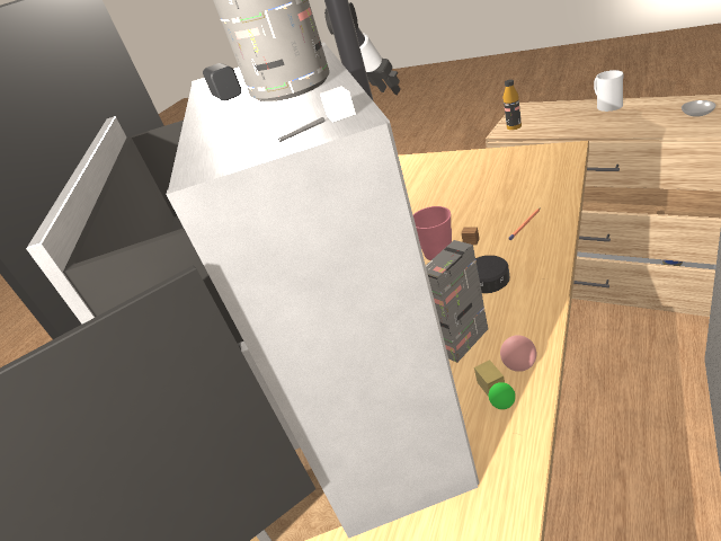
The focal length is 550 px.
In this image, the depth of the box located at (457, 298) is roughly 34.3 inches.
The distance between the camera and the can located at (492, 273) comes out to 40.6 inches.
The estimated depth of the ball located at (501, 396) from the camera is 31.3 inches.
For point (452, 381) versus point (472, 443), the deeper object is point (472, 443).
